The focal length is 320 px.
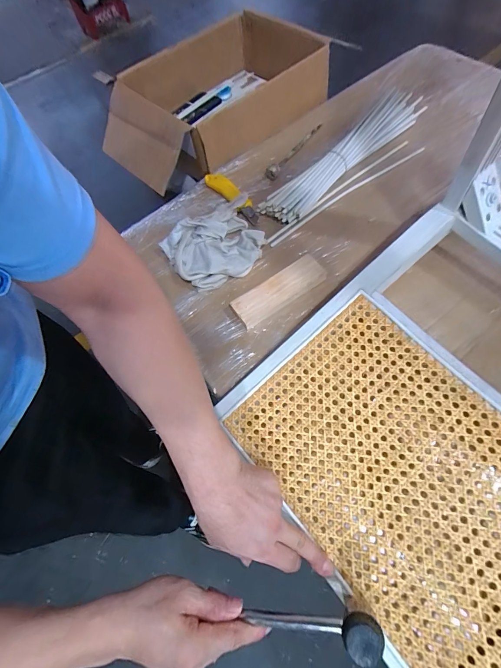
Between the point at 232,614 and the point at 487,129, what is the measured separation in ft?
2.04

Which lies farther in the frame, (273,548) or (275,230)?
(275,230)

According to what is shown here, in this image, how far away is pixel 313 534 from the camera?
396mm

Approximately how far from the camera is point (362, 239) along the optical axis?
589 mm

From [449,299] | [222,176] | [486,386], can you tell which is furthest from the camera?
[222,176]

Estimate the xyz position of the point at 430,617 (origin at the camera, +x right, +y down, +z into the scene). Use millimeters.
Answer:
(192, 302, 339)

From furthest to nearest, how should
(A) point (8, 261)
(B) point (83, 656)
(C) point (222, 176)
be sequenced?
(C) point (222, 176)
(B) point (83, 656)
(A) point (8, 261)

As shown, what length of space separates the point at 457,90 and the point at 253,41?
0.55 meters

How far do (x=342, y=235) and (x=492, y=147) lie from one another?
245 mm

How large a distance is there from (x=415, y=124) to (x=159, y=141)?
21.76 inches

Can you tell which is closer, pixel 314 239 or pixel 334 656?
pixel 314 239

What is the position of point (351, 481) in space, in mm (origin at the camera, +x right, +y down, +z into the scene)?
(127, 185, 398)

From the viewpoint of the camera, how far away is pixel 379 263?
0.47 m

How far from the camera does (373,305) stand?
45.4cm

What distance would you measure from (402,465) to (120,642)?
1.148 feet

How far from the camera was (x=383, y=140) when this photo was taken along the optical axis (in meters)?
0.68

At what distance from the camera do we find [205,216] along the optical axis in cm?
59.2

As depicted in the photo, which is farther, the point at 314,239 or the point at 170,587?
the point at 314,239

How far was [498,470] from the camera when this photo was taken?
36.4cm

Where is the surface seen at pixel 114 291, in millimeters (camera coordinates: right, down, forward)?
(-122, -38, 284)

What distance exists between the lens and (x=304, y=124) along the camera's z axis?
75.7 cm

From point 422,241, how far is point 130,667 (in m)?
1.36

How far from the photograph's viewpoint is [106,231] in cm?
28.6
